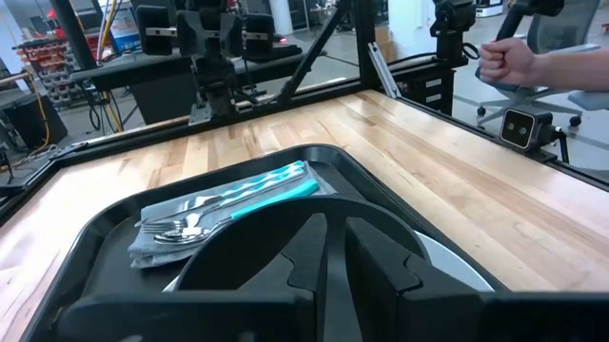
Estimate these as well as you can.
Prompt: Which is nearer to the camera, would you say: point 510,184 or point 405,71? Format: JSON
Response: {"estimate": "point 510,184"}

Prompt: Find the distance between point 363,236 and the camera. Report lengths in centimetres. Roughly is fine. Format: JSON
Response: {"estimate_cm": 9}

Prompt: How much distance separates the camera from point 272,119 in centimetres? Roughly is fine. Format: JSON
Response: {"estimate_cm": 70}

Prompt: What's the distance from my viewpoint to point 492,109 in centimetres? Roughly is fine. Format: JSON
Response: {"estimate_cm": 269}

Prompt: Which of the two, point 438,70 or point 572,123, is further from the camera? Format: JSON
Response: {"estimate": "point 572,123"}

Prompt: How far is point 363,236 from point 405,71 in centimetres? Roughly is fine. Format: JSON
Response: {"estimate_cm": 80}

